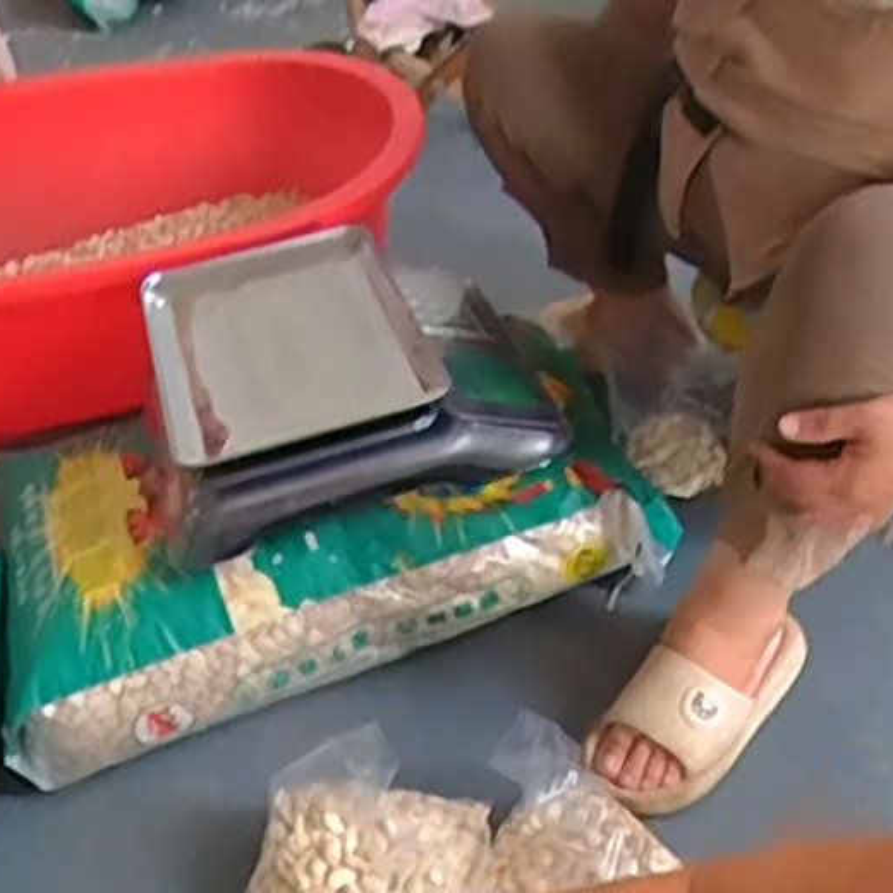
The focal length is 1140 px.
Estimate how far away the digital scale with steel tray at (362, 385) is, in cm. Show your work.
Endpoints: (154, 531), (557, 409)
True span ~ 39.8 cm
Span in the image = sqrt((557 - 154)**2 + (531 - 409)**2) = 421 px
Distance = focal length * true span / span in the image = 1140 * 39.8 / 421 = 107.8 cm
